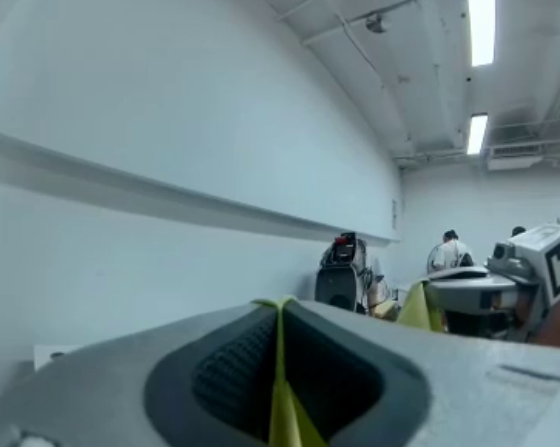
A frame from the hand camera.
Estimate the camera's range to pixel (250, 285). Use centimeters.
About 156 cm.
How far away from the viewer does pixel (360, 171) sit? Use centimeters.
About 270 cm.
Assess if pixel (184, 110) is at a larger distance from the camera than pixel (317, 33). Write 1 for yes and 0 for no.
0
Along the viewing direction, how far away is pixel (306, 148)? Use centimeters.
About 180 cm.
